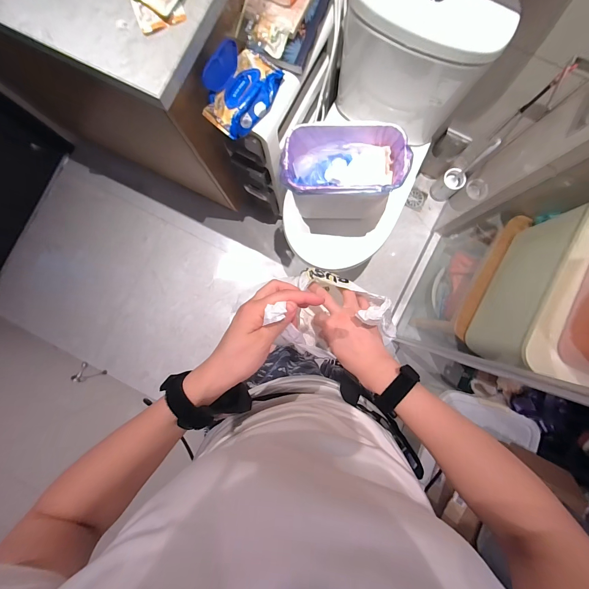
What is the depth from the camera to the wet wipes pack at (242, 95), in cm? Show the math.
Edges: (259, 54), (210, 122)
True span parallel to the image plane ≈ 19.3 cm
Span in the image = √((259 − 210)² + (122 − 54)²) = 84 px
Focal length ≈ 290 px
Distance from the camera = focal length × true span / span in the image = 290 × 19.3 / 84 = 66.6 cm
